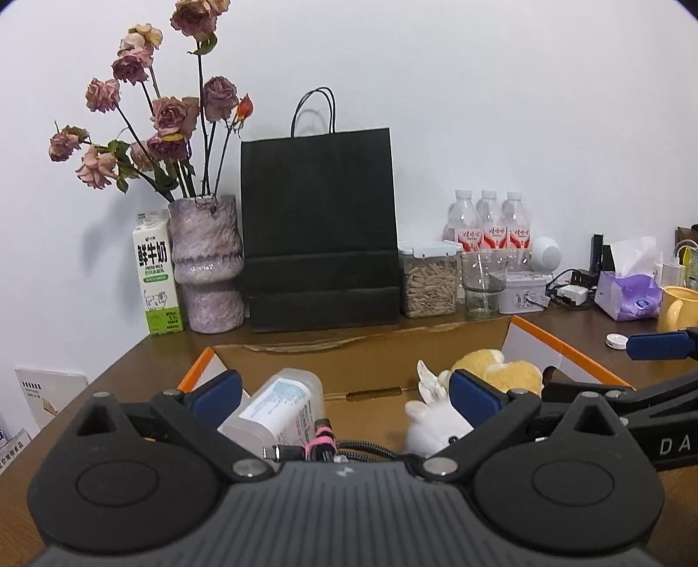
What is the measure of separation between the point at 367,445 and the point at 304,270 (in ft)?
1.16

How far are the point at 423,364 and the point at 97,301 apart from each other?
765 millimetres

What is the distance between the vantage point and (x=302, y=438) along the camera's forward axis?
0.704ft

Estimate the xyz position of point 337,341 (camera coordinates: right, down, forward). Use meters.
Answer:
(-0.008, 0.049, 0.318)

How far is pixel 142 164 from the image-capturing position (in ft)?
1.59

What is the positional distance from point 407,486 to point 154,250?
60.6 centimetres

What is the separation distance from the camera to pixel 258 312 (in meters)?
0.54

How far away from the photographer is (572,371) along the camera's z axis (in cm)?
22.9

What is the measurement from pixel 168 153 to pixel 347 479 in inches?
19.59

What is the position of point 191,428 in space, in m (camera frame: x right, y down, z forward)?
(-0.040, 0.035, 0.072)

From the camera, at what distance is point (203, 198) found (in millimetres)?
484

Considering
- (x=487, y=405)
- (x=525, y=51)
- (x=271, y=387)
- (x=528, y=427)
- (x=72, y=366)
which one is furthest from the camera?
(x=72, y=366)

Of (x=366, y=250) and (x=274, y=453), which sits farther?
(x=366, y=250)

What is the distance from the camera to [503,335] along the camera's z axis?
0.34 meters

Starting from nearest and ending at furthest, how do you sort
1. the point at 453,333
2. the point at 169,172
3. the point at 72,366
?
the point at 453,333, the point at 169,172, the point at 72,366

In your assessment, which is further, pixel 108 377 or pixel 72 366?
pixel 72 366

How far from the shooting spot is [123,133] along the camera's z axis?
54.7cm

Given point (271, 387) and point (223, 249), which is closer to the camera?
point (271, 387)

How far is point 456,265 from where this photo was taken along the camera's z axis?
54.9 centimetres

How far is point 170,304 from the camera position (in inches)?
21.68

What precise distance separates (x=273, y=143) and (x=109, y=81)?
329 mm

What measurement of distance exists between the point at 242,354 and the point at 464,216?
490 mm

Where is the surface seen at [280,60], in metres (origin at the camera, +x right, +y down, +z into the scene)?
(-0.135, -0.477, 0.540)
